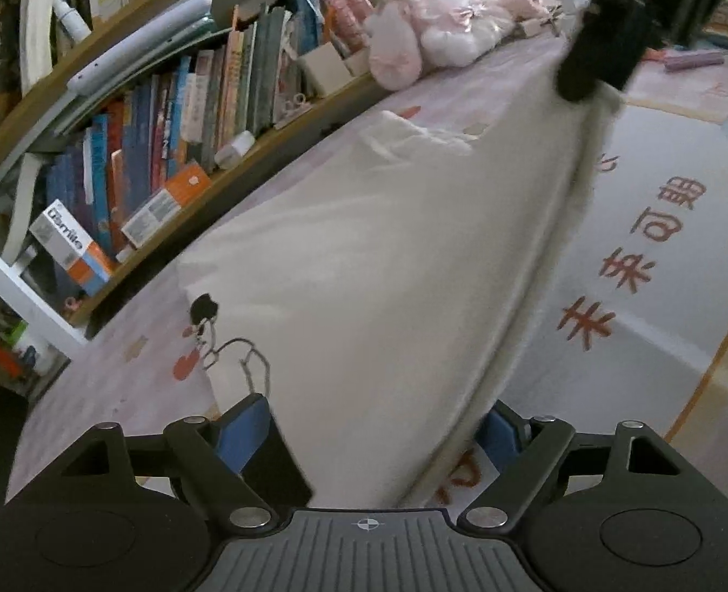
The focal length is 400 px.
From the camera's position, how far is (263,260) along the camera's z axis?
29.7 cm

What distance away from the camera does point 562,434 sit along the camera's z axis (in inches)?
3.50

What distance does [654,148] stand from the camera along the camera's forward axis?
20.0cm

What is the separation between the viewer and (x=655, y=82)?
0.248m

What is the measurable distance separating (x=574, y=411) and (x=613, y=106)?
12.0cm

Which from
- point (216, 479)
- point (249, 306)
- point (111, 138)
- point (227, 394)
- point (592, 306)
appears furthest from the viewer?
point (111, 138)

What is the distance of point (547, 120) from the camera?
5.49 inches

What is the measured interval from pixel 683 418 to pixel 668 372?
21mm

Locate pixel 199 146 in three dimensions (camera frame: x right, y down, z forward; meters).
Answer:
(-0.248, -0.225, 0.544)

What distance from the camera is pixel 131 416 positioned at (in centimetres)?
29.2

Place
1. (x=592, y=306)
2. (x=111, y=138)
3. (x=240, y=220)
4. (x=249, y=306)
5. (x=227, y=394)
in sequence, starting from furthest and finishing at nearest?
(x=111, y=138) → (x=240, y=220) → (x=249, y=306) → (x=227, y=394) → (x=592, y=306)

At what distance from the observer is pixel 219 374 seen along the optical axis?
238 millimetres

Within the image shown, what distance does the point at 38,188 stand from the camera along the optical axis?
17.33 inches

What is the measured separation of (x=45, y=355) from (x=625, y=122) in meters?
0.808

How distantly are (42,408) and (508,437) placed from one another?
0.641 metres

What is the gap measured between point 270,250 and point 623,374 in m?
0.251

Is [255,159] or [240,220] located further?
[255,159]

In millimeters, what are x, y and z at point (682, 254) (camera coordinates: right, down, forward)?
(151, -20, 148)

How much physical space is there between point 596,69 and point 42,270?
2.356 ft

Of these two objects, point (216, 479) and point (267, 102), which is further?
point (267, 102)

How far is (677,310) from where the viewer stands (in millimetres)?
134

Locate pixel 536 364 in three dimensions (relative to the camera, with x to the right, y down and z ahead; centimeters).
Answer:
(7.2, 2.8, 15.7)

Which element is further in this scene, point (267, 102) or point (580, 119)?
point (267, 102)
